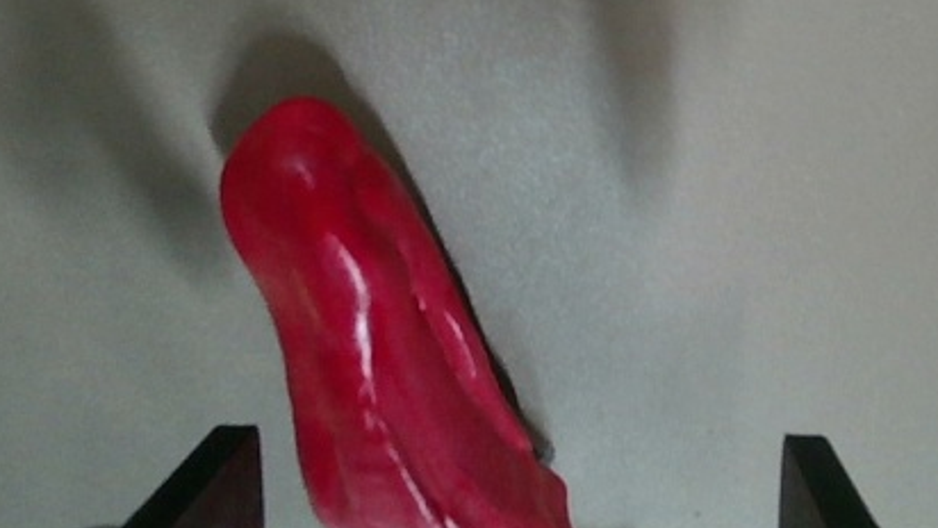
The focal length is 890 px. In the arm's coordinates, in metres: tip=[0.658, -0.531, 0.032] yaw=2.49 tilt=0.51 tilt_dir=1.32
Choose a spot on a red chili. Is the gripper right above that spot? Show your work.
Red chili: at (422, 472)
Going straight down, the gripper lands at: (503, 390)
Error right in the image: about -0.018 m
Error up in the image: about 0.004 m
Image right, in the arm's axes = (cos(yaw), sin(yaw)) = (cos(2.49), sin(2.49)) = (-0.795, 0.606)
Image up, in the arm's axes = (-sin(yaw), cos(yaw)) = (-0.606, -0.795)
Move = error right * image right + error up * image up = -0.018 * (-0.795, 0.606) + 0.004 * (-0.606, -0.795) = (0.012, -0.014) m
Goal = tip + move = (0.658, -0.531) + (0.012, -0.014) = (0.670, -0.545) m
Distance to move = sqrt(0.012^2 + (-0.014)^2) = 0.018 m
Lined up (within 0.02 m)? 0.018 < 0.02, so yes
